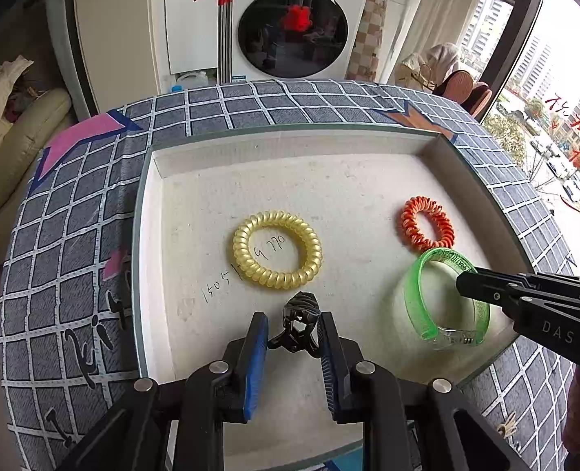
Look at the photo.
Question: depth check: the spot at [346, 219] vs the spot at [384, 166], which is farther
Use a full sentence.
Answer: Between the spot at [346, 219] and the spot at [384, 166], the object deeper in the scene is the spot at [384, 166].

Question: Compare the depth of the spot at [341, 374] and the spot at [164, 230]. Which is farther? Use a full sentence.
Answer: Comparing how far the spot at [341, 374] and the spot at [164, 230] are from the camera, the farther is the spot at [164, 230].

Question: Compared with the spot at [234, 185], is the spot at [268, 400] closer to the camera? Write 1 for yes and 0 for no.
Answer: 1

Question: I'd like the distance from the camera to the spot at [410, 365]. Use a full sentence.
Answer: The range from the camera to the spot at [410, 365] is 5.1 inches.

